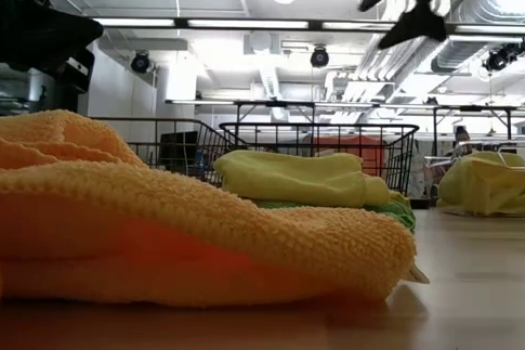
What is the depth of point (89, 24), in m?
0.343
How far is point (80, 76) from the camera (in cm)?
43.7
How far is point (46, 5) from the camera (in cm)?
40.4
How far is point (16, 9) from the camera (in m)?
0.330
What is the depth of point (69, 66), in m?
0.416
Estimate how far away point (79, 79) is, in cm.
43.8
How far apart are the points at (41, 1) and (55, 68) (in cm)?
8.6
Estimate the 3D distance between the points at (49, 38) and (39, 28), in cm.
1.8
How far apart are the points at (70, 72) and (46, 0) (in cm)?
8.0
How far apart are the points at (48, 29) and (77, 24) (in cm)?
2.6
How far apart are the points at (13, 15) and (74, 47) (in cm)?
5.2
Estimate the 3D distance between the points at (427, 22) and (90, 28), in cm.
39.4
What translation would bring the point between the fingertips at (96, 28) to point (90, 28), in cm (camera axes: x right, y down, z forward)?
-0.3, 0.2, -0.5
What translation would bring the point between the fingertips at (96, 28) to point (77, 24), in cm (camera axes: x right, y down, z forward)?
-1.5, -0.2, -0.6
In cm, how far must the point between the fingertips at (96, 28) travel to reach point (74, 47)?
3.1
